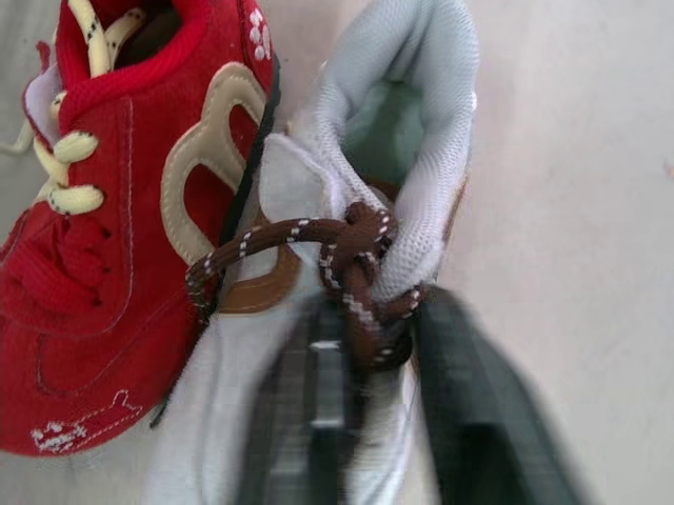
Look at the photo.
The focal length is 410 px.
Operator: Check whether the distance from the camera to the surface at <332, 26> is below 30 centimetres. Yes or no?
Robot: Yes.
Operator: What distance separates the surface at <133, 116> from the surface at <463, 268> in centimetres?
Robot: ~10.5 centimetres.
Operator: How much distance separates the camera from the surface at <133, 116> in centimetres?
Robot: ~10.0 centimetres.
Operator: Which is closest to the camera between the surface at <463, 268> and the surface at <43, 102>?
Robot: The surface at <43, 102>.
